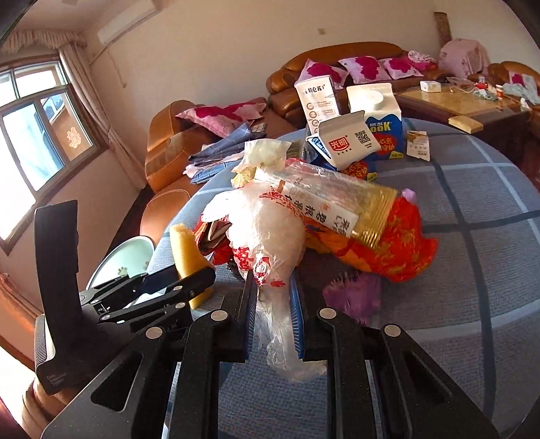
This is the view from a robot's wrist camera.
Comparing how far pixel (x=150, y=252) and pixel (x=172, y=214) are from the camera, the farther is pixel (x=172, y=214).
Pixel (x=329, y=72) appears at a camera distance of 1.73 m.
From the viewpoint of this photo, pixel (x=258, y=88) is 2.26 m away.
Looking at pixel (x=382, y=110) and pixel (x=104, y=203), the one further back is pixel (x=104, y=203).
From where the picture was taken, pixel (x=121, y=106) is about 1.98 m away.
The distance separating pixel (x=258, y=88) and pixel (x=150, y=252) is roughly 2.49 m.
distance from pixel (x=172, y=214) to pixel (x=329, y=72) is roughly 1.97 m
